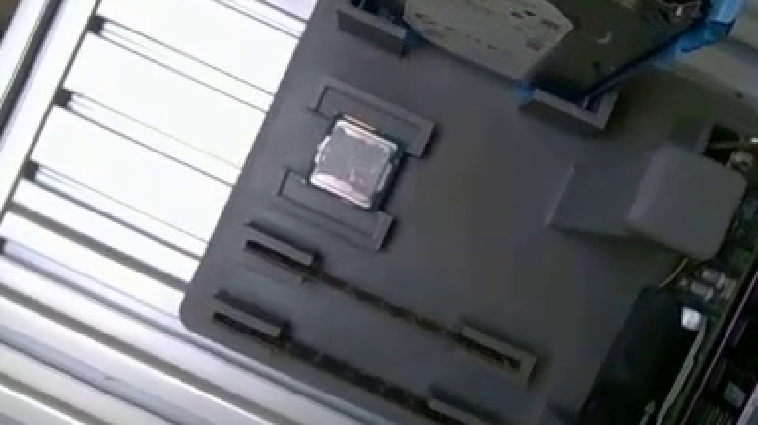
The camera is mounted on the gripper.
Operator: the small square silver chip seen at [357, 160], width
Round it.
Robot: 0.04 meters
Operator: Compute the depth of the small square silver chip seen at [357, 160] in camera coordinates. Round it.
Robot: 0.36 meters
